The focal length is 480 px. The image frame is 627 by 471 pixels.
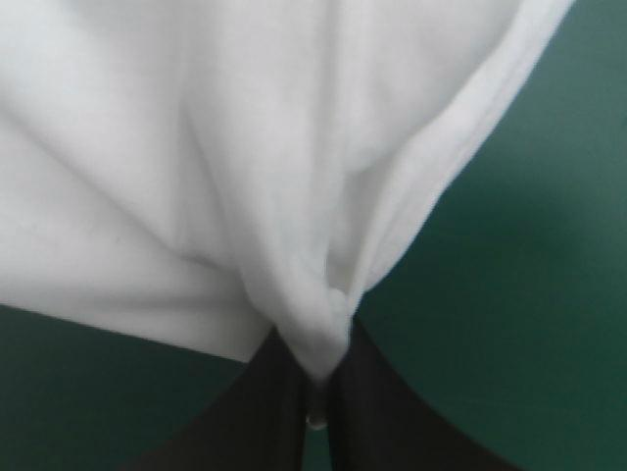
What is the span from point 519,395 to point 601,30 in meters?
0.09

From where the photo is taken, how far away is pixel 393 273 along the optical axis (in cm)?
11.3

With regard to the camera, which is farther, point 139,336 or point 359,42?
point 139,336

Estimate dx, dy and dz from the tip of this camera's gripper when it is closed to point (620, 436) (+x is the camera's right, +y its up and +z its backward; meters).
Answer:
(0.078, -0.025, -0.003)

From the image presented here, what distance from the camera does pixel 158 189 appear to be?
0.356 ft

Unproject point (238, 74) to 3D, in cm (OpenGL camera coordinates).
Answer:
(-1.4, 2.7, -9.4)

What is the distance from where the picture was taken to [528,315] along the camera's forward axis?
113mm

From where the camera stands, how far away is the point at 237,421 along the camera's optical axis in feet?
0.23

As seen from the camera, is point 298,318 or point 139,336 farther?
point 139,336

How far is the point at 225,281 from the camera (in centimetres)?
11.7

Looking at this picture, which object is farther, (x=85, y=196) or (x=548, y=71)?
(x=85, y=196)

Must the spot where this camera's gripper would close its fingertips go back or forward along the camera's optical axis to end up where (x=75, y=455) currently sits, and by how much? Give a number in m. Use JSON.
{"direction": "forward", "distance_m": 0.028}

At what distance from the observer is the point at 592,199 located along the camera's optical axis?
100 millimetres

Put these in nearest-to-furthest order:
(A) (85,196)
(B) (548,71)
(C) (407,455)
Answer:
1. (C) (407,455)
2. (B) (548,71)
3. (A) (85,196)

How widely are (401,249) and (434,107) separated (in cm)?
3.1

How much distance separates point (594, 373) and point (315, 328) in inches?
2.80

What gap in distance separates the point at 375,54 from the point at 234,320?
0.236 feet

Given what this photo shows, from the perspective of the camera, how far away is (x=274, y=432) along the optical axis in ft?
0.22

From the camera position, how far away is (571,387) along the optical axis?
12.1 centimetres

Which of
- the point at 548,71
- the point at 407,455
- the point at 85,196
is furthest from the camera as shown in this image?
the point at 85,196

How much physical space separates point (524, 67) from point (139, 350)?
0.11 m

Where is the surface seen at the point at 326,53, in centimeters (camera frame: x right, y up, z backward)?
(0.3, 3.1, -9.3)

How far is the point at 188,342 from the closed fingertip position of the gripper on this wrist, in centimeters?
3.4

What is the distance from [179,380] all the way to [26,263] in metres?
0.05

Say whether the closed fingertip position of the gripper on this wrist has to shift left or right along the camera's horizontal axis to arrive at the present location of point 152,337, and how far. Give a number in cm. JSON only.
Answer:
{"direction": "left", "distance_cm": 4.3}

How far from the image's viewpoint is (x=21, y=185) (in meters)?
0.11

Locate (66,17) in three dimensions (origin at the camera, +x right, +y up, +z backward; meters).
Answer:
(-0.049, 0.039, -0.097)
